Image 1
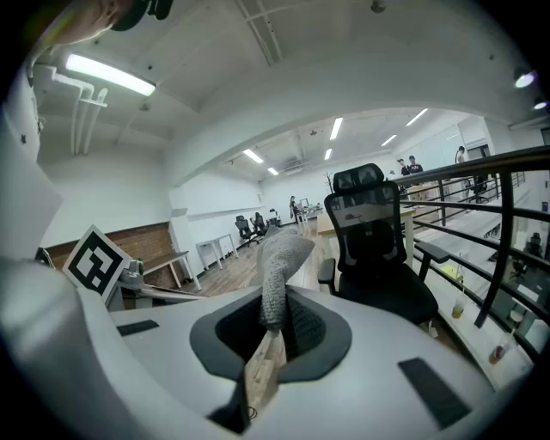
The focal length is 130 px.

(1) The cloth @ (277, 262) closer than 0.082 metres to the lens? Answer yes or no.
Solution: no
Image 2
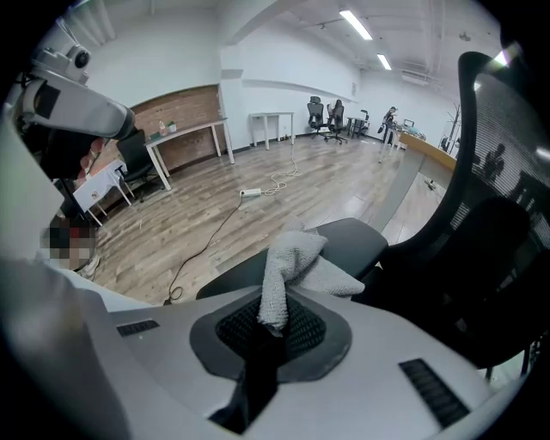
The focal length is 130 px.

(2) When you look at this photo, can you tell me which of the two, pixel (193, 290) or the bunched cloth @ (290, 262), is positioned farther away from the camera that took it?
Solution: pixel (193, 290)
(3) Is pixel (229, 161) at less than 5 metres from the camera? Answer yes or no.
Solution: yes
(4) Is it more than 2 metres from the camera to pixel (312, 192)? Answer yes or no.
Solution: no
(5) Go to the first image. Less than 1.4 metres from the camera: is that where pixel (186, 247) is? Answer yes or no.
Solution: no
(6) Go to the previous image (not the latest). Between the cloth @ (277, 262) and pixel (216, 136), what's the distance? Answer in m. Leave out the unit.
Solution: 2.50
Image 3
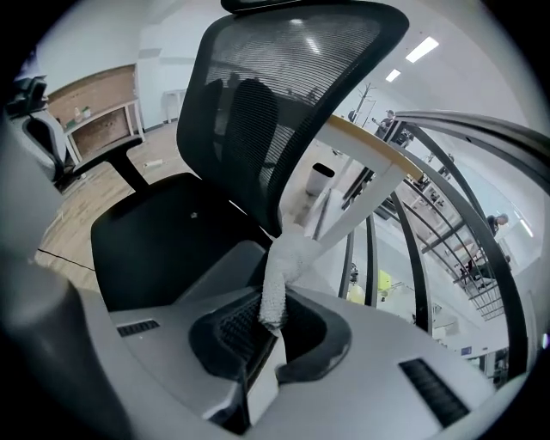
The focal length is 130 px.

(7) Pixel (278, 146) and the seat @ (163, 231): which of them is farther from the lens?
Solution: seat @ (163, 231)
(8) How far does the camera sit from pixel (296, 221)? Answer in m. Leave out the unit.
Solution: 1.06
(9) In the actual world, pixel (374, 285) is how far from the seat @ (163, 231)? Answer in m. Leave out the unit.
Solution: 0.66
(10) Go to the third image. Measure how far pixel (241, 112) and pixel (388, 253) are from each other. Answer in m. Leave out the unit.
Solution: 1.58
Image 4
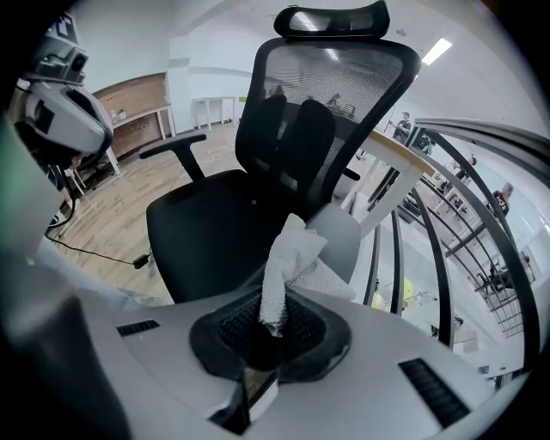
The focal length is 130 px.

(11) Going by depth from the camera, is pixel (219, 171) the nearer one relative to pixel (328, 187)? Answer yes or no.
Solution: no
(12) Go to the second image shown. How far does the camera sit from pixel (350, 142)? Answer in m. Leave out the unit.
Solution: 3.30
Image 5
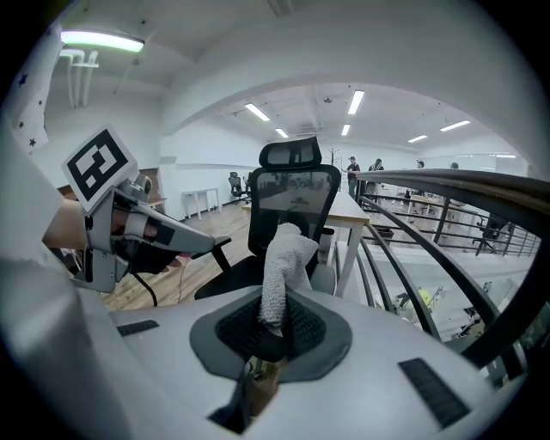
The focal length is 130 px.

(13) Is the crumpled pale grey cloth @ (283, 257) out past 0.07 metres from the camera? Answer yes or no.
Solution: yes
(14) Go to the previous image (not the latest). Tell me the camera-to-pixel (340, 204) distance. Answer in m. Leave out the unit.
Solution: 1.28
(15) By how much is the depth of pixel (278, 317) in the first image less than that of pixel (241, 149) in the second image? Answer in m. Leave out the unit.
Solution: 2.51
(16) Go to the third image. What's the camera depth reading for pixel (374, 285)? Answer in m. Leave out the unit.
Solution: 0.35
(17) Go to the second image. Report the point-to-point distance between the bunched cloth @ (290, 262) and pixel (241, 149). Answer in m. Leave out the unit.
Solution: 3.08
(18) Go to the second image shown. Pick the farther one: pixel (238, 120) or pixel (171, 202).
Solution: pixel (238, 120)
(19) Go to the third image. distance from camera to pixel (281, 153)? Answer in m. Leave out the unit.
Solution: 0.20
